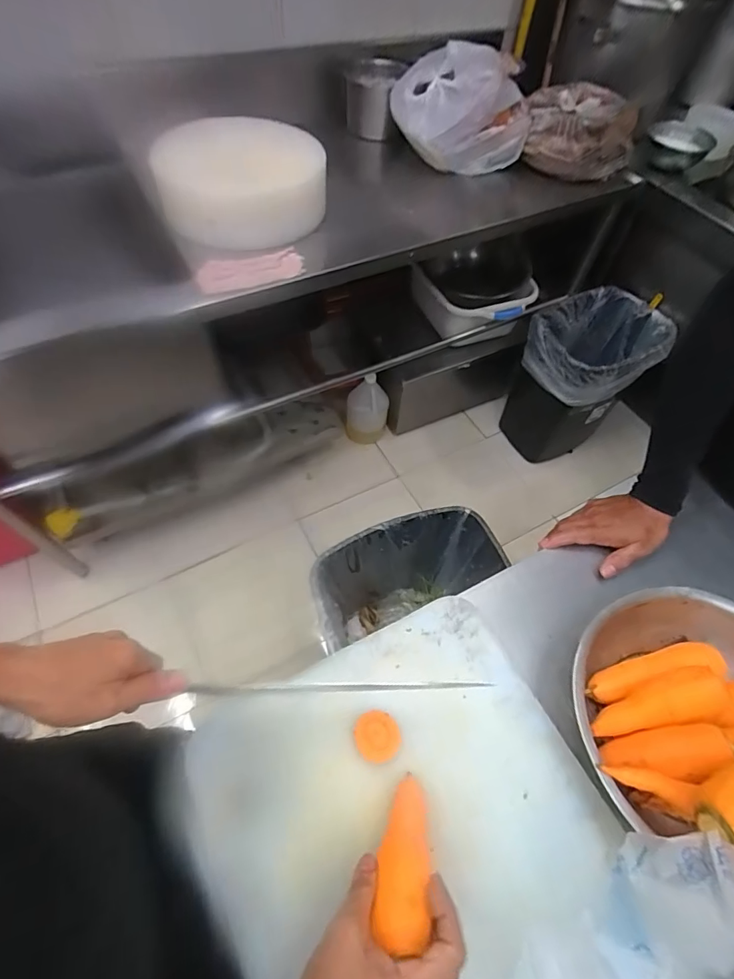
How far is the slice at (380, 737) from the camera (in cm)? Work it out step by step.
Opposite edges: (377, 709), (377, 764)
True span: about 5.5 cm
Span in the image = 764 - 709 = 55 px
Focal length: about 460 px
Depth = focal length * true span / span in the image = 460 * 5.5 / 55 = 46.0 cm
